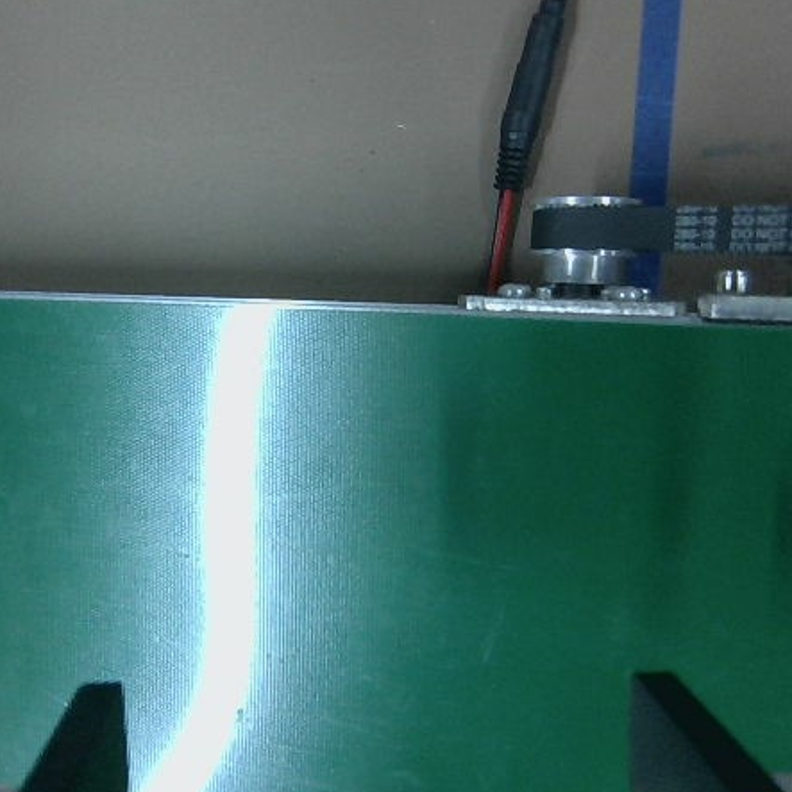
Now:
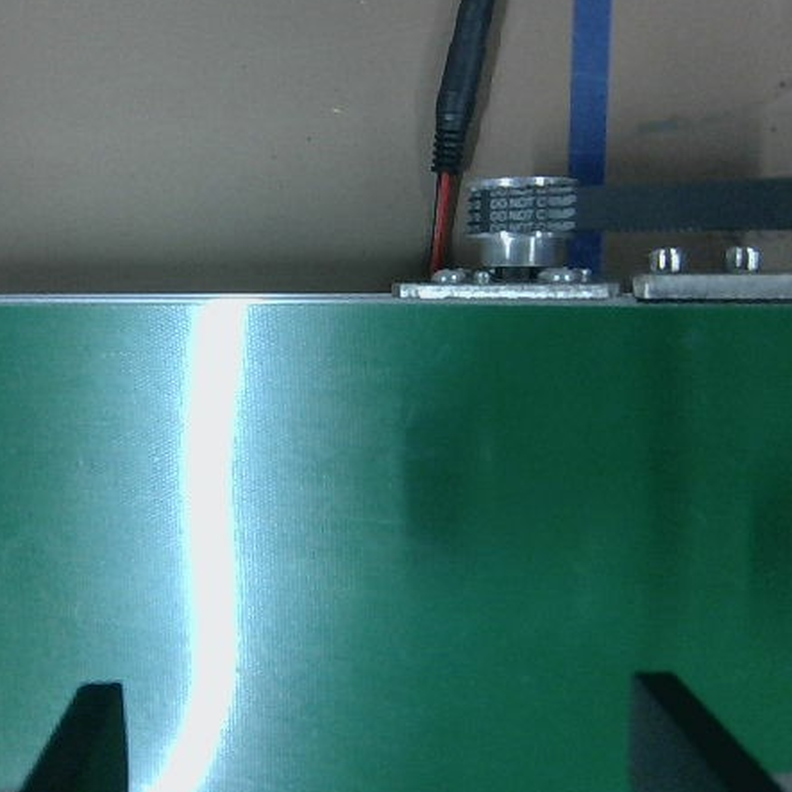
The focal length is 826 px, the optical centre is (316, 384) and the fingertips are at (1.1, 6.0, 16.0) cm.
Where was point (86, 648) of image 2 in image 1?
[95, 638]
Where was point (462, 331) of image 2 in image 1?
[523, 344]
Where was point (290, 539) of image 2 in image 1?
[312, 537]
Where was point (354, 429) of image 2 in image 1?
[386, 433]
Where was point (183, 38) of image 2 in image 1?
[254, 51]
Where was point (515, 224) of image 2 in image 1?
[580, 242]
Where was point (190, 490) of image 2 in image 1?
[208, 487]
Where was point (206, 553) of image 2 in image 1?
[224, 549]
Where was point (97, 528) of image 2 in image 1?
[113, 521]
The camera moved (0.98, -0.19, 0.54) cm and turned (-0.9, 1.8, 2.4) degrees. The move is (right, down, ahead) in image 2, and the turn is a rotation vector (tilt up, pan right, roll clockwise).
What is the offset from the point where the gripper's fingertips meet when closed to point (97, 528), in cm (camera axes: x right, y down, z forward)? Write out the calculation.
In image 1: (113, 521)
Lens distortion: small
With the camera's turn undone = (113, 521) rotated by (0.9, -1.8, -2.4) degrees = (92, 518)
Shift in y = 518 - 528 = -10 px
Pixels from centre = 518 - 384 = 134 px
Depth = (focal length * move down - pixels from centre * move ahead) / shift = (826 * (-0.19) - 134 * 0.54) / (-10) = (-156.94 - 72.36) / (-10) = -229.3 / (-10) = 22.9 cm
Right of the camera = (x - centre x) * depth / focal length = (97 - 316) * 22.9 / 826 = -6.1 cm
Down from the camera = (y - centre y) * depth / focal length = (528 - 384) * 22.9 / 826 = 4.0 cm
From the fingertips = (right, down, depth) - fingertips = (-6.1, 4.0, 22.9) - (1.1, 6.0, 16.0) = (-7.2, -2.0, 6.9) cm
Between the fingers? no
